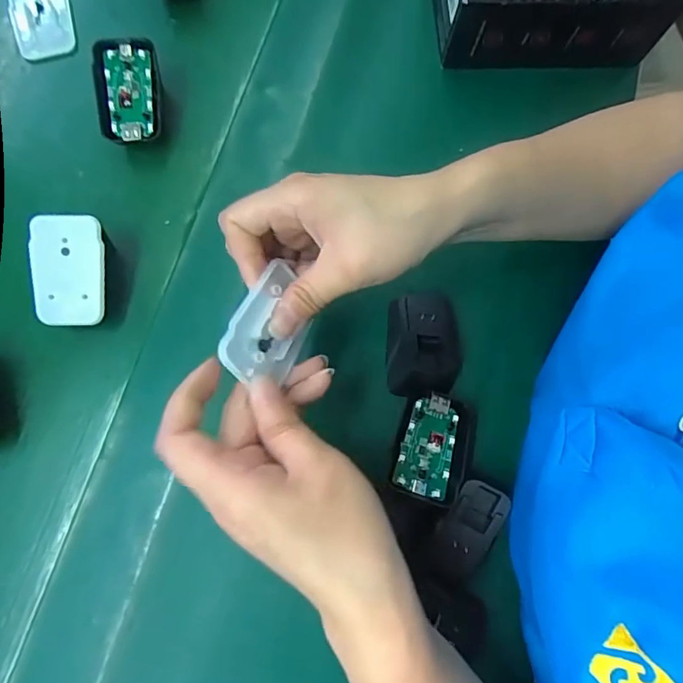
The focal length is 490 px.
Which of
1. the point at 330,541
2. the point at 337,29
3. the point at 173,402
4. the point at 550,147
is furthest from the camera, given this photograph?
the point at 337,29

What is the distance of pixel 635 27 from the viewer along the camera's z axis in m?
0.37

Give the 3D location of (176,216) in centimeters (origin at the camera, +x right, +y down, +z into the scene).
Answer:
(-12.2, -9.2, 36.5)

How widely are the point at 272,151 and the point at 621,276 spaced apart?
0.25 metres

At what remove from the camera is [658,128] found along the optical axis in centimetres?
28.0

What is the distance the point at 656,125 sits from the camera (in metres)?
0.28

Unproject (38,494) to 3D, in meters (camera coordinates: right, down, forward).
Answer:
(-0.196, 0.099, 0.319)

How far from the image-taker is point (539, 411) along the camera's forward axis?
0.25m

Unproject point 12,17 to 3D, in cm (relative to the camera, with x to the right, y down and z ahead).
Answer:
(-26.2, -25.8, 39.6)

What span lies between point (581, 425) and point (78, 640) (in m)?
0.30

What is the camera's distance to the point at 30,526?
12.39 inches

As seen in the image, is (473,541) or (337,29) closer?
(473,541)

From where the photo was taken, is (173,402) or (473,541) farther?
(473,541)

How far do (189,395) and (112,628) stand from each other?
176 mm

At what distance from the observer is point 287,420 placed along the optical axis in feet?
0.74

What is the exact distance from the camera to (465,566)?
291 mm

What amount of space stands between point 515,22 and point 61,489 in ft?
1.48

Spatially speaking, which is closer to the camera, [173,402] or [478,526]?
[173,402]

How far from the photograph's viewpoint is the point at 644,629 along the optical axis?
0.15 m

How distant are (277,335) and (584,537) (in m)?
0.16

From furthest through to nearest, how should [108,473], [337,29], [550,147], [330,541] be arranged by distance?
[337,29]
[108,473]
[550,147]
[330,541]

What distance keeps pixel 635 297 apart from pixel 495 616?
0.705ft

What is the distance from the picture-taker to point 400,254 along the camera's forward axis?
0.781 ft
